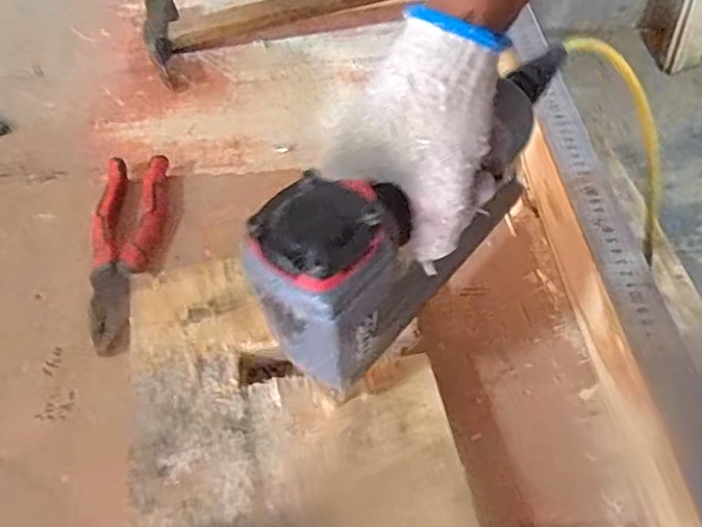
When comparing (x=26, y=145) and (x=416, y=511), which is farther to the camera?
(x=26, y=145)

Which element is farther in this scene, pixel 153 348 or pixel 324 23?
pixel 324 23

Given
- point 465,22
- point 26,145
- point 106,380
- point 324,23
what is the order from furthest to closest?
1. point 324,23
2. point 26,145
3. point 106,380
4. point 465,22

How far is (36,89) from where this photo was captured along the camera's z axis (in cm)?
66.2

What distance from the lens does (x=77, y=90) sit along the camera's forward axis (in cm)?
65.4

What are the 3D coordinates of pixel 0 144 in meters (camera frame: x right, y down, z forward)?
(-0.345, -0.118, 0.603)

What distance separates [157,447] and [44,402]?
112 millimetres

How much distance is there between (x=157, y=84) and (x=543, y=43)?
412 mm

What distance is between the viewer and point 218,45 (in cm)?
68.2

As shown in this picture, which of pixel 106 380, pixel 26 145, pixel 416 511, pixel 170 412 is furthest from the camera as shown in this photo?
pixel 26 145

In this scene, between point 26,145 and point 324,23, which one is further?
point 324,23

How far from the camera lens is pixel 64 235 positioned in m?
0.524

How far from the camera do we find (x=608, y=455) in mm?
404

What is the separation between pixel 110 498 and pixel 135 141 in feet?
1.151

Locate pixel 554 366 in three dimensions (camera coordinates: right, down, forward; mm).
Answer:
(146, 73, 438)

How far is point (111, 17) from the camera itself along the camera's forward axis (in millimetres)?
735

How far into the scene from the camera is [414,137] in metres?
0.290

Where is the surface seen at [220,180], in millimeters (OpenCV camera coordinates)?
(-121, -77, 567)

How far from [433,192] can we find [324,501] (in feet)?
0.634

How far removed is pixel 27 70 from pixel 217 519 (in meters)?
0.566

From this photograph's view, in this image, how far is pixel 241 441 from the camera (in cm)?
38.0

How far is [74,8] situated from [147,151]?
0.279 m

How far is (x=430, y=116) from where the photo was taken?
0.284 metres
